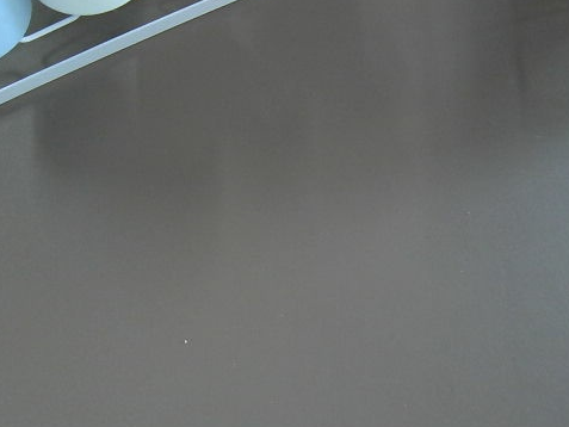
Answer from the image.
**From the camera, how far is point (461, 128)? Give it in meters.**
0.378m

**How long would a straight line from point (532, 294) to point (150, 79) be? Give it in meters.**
0.291m

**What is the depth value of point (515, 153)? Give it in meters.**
0.376m

